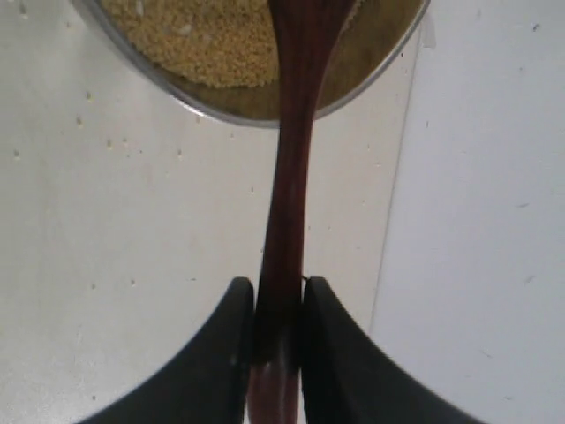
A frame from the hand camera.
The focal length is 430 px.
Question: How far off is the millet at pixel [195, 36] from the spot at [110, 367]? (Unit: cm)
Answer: 17.6 centimetres

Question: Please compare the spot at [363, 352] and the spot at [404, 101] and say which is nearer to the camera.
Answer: the spot at [363, 352]

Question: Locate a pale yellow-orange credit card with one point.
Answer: not in the image

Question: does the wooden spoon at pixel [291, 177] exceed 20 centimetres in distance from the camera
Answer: nope

